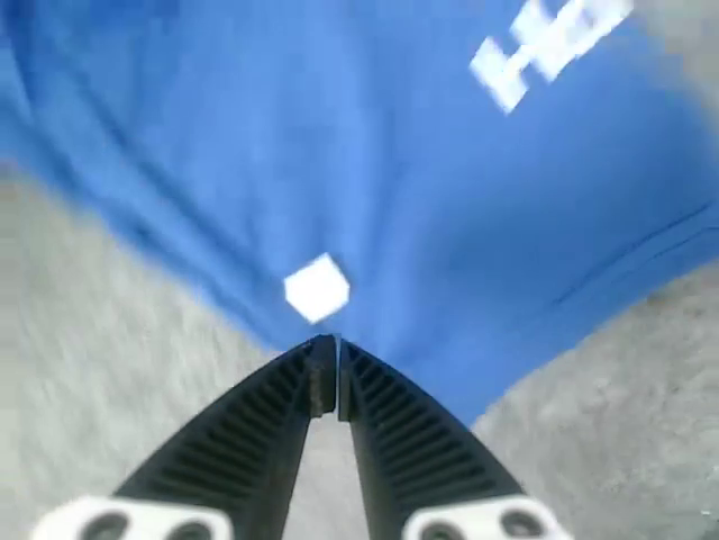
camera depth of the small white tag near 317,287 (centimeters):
17
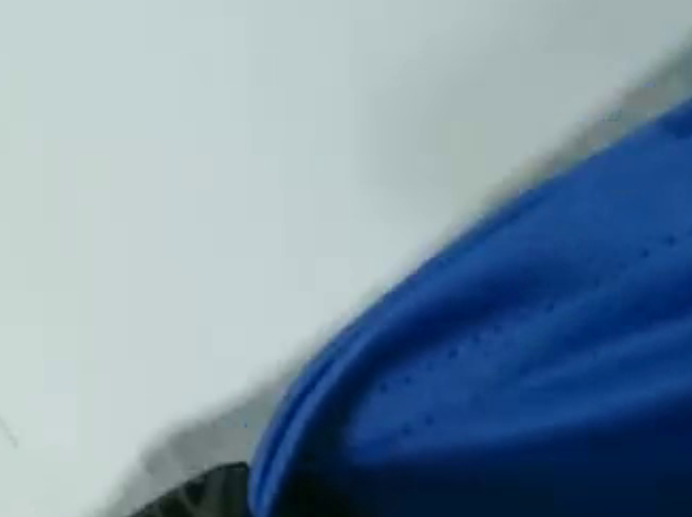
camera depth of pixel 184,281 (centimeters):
26
